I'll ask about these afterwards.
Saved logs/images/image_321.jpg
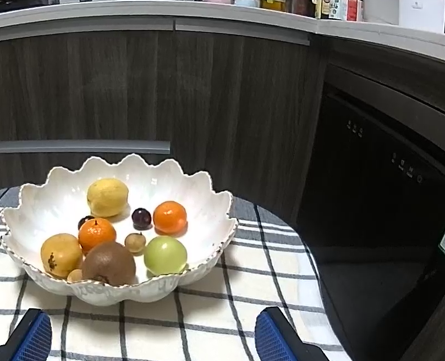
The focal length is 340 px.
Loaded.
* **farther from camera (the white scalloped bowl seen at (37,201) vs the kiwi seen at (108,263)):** The white scalloped bowl
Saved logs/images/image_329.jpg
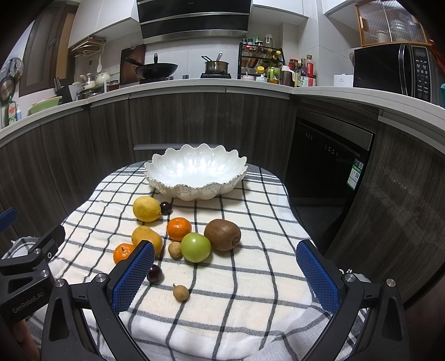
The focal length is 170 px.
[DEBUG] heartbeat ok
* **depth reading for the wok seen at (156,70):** 87.6 centimetres
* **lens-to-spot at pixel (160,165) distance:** 49.7 centimetres
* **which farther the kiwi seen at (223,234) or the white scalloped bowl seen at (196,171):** The white scalloped bowl
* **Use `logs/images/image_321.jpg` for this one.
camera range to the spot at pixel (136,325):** 31.5 centimetres
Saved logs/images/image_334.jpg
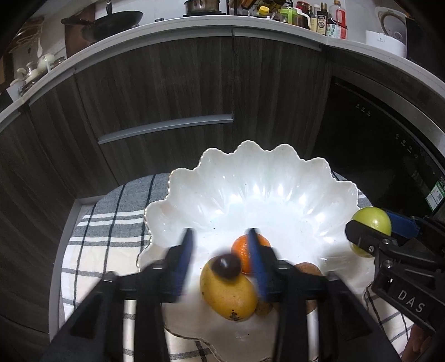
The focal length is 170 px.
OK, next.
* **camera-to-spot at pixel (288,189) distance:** 25.6 centimetres
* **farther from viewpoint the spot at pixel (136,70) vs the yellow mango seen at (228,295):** The spot at pixel (136,70)
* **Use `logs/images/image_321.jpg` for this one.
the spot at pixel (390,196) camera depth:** 58.0 centimetres
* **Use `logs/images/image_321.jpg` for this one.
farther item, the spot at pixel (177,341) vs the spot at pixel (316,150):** The spot at pixel (316,150)
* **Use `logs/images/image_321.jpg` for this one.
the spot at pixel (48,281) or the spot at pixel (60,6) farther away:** The spot at pixel (60,6)
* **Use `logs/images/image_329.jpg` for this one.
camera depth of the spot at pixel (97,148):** 97.4 centimetres
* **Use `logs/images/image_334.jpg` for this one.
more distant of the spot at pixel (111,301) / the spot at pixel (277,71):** The spot at pixel (277,71)
